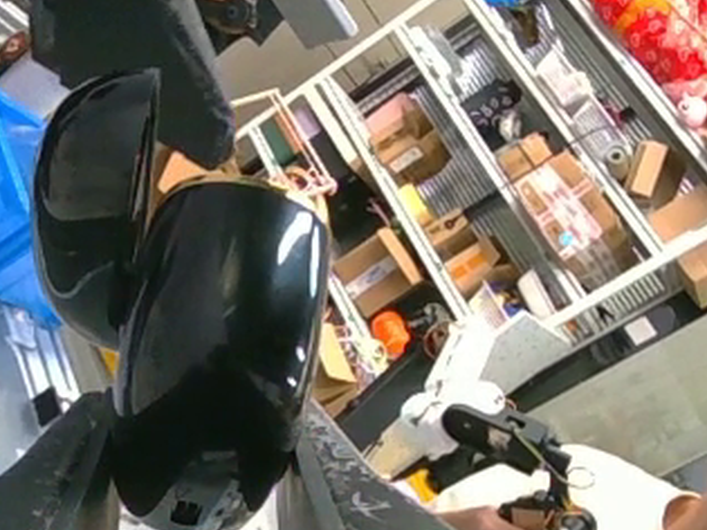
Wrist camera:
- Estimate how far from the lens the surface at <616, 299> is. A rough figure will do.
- ~3.8 m
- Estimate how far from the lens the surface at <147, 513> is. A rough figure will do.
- ~0.1 m
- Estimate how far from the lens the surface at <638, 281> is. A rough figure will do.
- ~3.7 m
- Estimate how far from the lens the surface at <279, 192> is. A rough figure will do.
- ~0.1 m
